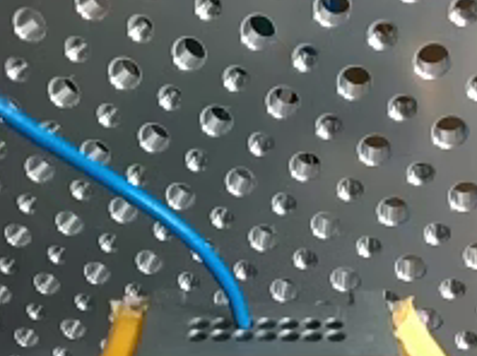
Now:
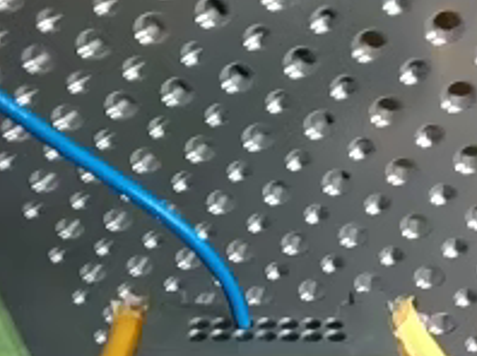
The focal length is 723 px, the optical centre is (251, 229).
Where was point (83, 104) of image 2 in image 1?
out of view
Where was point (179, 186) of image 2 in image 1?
[105, 247]
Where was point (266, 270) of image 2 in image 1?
hidden
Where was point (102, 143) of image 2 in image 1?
[23, 207]
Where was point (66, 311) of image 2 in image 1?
out of view
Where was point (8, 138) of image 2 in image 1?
out of view
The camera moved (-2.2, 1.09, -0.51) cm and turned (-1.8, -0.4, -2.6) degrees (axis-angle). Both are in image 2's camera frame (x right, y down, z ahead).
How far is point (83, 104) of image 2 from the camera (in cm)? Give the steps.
Match in image 1: out of view, so can't triangulate
Depth ≈ 23.1 cm
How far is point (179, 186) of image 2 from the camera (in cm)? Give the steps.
Match in image 1: (105, 247)
Lens distortion: small
With the camera's turn undone = (105, 247) rotated by (1.8, 0.4, 2.6) degrees = (110, 218)
Shift in x = 110 − 179 = -69 px
Pixels from centre = 110 − 251 = -141 px
Depth = (focal length × move right − pixels from centre × move ahead) ÷ shift = (723 × (-2.2) − (-141) × (-0.51)) ÷ (-69) = (-1590.6 − 71.91) ÷ (-69) = -1662.51 ÷ (-69) = 24.1 cm
